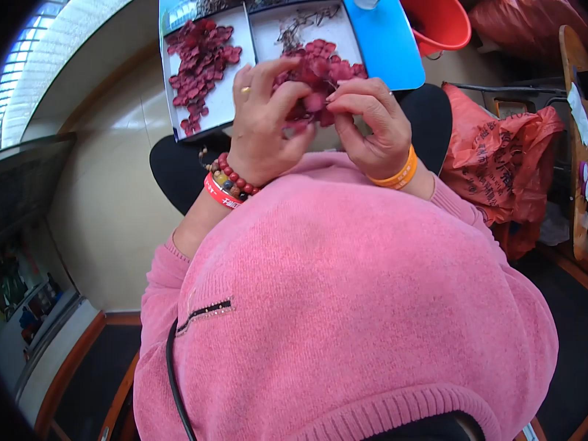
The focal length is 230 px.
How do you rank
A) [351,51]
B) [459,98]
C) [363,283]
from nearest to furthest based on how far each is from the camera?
[363,283] < [351,51] < [459,98]

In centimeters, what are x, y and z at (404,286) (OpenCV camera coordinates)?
(7.0, 4.3, 12.7)

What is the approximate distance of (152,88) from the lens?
75.4 centimetres

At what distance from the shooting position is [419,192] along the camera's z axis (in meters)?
0.23

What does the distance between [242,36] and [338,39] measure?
206mm

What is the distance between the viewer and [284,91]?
0.607ft

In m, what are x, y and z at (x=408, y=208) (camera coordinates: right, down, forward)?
(0.085, -0.009, 0.153)

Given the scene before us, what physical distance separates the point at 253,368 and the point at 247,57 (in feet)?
1.68

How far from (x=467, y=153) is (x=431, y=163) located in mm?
241

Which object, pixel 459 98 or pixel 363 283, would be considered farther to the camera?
pixel 459 98

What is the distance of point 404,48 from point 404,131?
1.280 feet

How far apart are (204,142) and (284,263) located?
443 millimetres

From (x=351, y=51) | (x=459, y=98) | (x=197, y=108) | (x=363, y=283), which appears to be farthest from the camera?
(x=459, y=98)

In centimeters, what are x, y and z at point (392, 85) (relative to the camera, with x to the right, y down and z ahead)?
(19.9, -28.6, 37.5)

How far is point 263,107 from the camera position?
0.19 metres

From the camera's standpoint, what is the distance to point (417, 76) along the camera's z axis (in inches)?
14.88

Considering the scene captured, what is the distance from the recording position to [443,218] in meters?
0.15

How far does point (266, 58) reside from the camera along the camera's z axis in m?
0.38

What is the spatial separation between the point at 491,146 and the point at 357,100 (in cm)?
58.4

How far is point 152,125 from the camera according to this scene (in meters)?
0.87

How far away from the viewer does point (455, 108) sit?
0.54m

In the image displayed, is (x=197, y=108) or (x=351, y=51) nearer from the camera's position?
(x=351, y=51)
